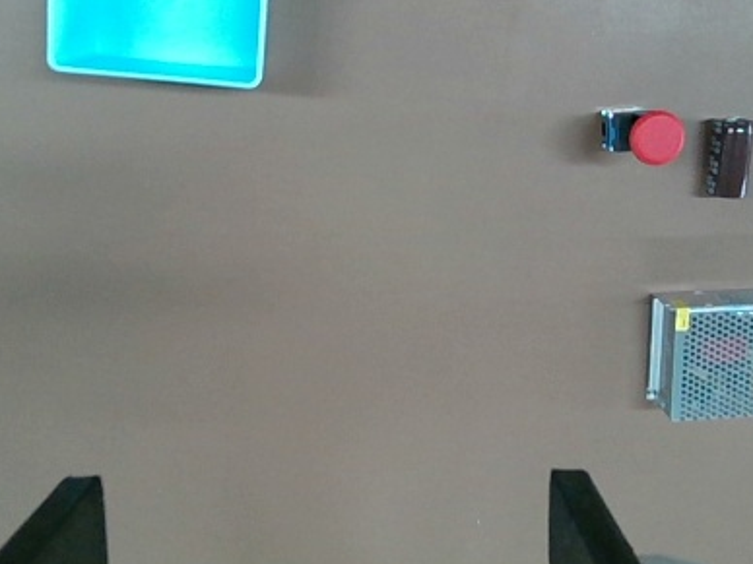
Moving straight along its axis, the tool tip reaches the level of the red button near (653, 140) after 14.5 inches.
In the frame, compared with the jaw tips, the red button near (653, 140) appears higher.
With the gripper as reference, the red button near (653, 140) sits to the right.
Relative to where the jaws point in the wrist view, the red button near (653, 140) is 3.0 inches up.
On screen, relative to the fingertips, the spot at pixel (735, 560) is lower.
